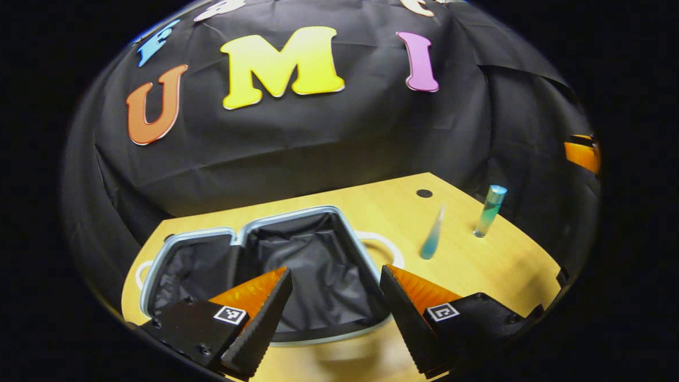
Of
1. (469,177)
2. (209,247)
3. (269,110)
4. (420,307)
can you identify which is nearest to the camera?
(420,307)

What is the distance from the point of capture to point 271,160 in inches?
18.48

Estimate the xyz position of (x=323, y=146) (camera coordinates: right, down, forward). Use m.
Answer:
(-0.045, -0.141, 0.489)

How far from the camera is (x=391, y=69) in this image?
1.374 feet

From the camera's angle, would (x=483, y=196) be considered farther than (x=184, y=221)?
Yes

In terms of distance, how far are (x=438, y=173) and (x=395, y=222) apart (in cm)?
38.5

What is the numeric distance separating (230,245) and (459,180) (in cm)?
85.2

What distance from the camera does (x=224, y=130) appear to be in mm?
394

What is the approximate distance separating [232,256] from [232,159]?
0.31 meters

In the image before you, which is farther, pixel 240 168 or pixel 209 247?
pixel 240 168

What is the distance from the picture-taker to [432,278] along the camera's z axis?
249mm

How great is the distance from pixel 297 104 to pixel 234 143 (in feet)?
0.68

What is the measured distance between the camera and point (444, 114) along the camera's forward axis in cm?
52.1

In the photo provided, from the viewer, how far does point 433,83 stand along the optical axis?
460mm

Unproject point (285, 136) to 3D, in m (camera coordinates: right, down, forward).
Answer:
(-0.144, -0.167, 0.448)

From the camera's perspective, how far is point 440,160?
23.88 inches

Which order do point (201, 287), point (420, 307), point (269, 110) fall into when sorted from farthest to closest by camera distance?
point (269, 110) → point (201, 287) → point (420, 307)

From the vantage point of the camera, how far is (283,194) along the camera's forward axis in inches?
20.83

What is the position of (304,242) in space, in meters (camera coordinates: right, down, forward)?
(-0.070, 0.118, 0.345)

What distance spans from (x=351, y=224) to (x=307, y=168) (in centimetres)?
22.3

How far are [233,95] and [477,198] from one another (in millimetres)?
1007

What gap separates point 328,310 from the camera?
0.709ft

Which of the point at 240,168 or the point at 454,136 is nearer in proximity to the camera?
the point at 240,168
